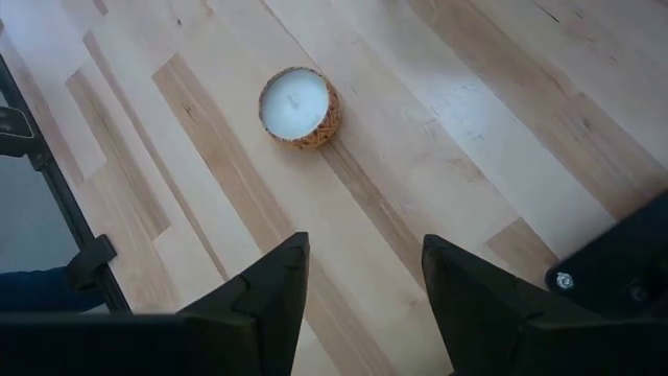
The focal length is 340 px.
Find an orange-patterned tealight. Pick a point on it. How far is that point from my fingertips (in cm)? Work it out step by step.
Where the fingertips would meet: pixel (367, 247), depth ≈ 10.9 cm
Orange-patterned tealight: pixel (300, 110), depth ≈ 26.5 cm
Forward = object depth - fingertip depth = 26.5 - 10.9 = 15.6 cm
Right of the fingertips ≈ -3.7 cm
Down from the fingertips ≈ -8.0 cm
Total distance = √(forward² + right² + down²) = √(15.6² + (-3.7)² + (-8.0)²) = 17.9 cm
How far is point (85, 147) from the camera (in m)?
0.35
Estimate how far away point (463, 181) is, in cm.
25.3
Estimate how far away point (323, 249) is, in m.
0.28
